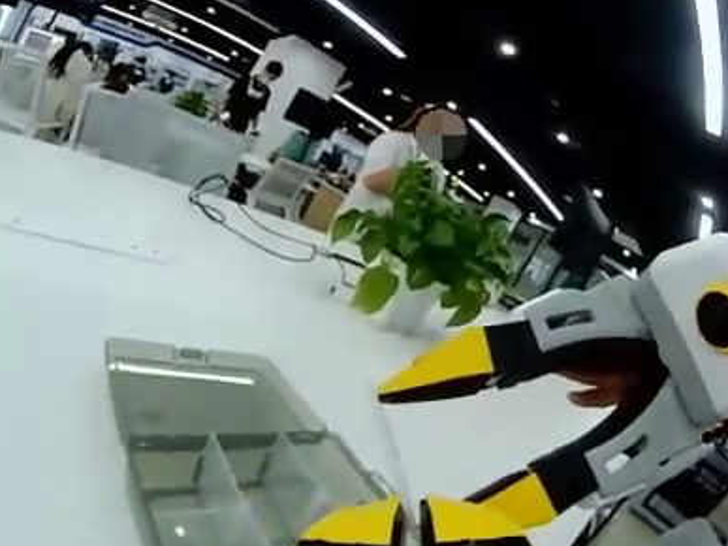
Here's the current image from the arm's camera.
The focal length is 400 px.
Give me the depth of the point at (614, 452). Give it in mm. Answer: 120 mm
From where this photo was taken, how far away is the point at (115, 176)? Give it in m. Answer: 0.794 m
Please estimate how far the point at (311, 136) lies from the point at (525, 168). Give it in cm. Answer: 318.3 cm
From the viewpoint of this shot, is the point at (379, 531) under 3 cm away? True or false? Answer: false
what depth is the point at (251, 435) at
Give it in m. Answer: 0.241 m
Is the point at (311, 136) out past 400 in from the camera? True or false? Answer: false
